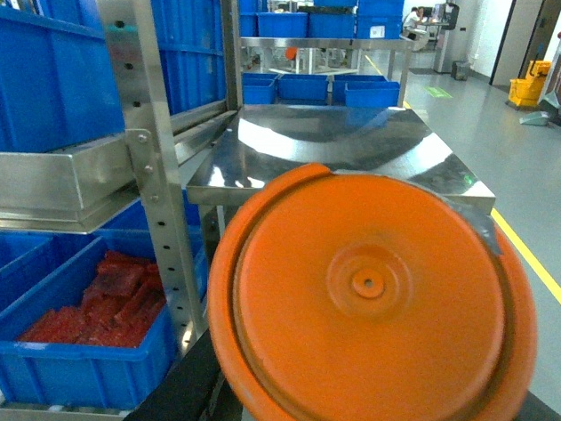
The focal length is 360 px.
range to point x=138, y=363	66.4 centimetres
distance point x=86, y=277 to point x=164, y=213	58.8 centimetres
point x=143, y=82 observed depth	47.9 centimetres
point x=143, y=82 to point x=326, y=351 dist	49.4 centimetres
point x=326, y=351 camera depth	6.7 centimetres
